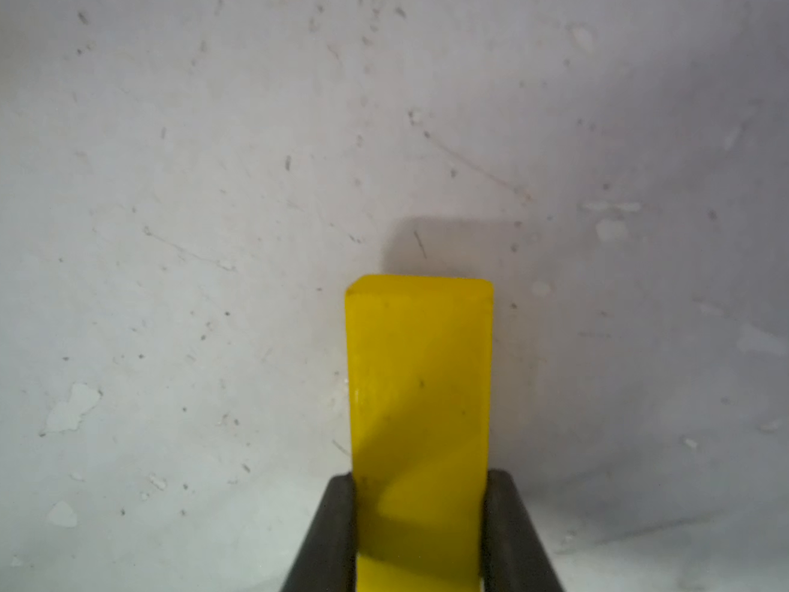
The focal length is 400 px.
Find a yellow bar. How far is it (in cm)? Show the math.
Location: (416, 321)
Edge pixels: (353, 455), (487, 455)
Size in the image = 487 - 353 = 134 px
Actual size: about 2.8 cm
Depth = focal length * actual size / size in the image = 400 * 2.8 / 134 = 8.4 cm
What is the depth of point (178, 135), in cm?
10.8
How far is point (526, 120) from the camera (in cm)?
8.6
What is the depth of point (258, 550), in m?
0.130
